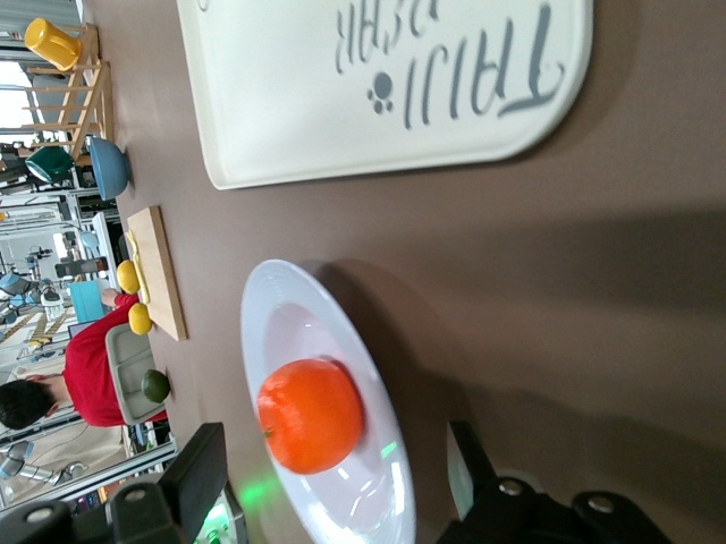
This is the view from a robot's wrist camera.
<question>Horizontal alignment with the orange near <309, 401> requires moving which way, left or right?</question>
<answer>From what I can see, left.</answer>
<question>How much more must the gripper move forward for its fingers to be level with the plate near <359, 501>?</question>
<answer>124 millimeters from the fingertips.</answer>
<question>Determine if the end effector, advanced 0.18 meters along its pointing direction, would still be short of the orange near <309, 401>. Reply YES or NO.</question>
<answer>NO</answer>
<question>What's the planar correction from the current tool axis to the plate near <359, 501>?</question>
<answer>To line the gripper up with the plate near <359, 501> in its own frame, it should move 7 millimeters to the right and 112 millimeters down.</answer>
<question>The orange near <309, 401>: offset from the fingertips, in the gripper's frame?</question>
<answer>Go 23 millimeters to the left, 30 millimeters down and 102 millimeters forward.</answer>
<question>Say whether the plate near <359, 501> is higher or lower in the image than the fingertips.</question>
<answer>In the image, the plate near <359, 501> appears lower than the fingertips.</answer>
